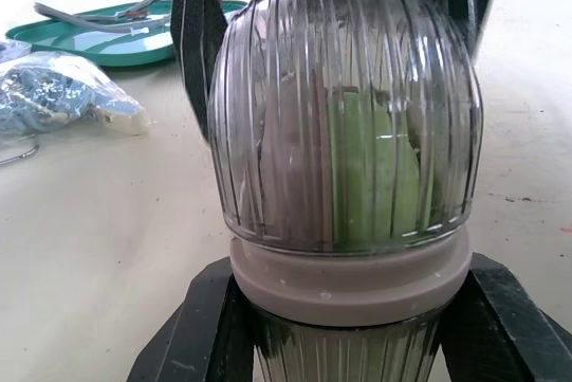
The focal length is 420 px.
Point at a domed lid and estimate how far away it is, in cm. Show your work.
Pixel: (290, 131)
Opposite edges: (210, 111), (481, 119)
Apparent size = sqrt((481 - 210)**2 + (119 - 111)**2) = 271 px
Actual size ~ 4.2 cm
Distance from the camera = focal length * actual size / apparent size = 420 * 4.2 / 271 = 6.5 cm
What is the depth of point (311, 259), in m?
0.063
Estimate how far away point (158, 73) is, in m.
0.365
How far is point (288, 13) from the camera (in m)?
0.064
